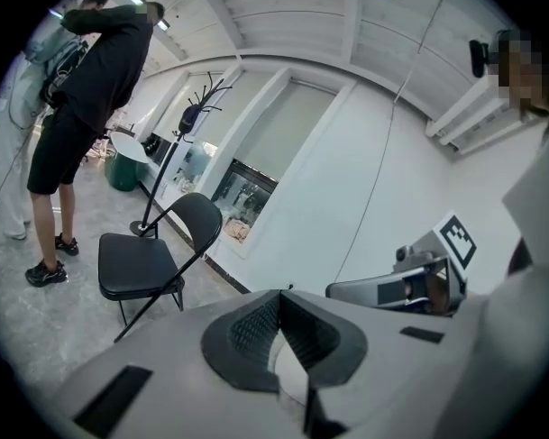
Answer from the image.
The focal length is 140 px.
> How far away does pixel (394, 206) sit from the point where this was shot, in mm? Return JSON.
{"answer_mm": 955}
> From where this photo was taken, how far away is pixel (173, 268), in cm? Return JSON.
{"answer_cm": 62.0}
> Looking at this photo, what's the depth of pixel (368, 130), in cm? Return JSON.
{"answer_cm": 103.2}
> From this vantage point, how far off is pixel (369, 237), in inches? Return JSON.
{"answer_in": 39.7}
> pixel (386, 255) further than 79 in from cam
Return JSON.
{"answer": false}
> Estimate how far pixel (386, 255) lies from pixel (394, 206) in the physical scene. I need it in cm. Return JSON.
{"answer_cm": 43.4}
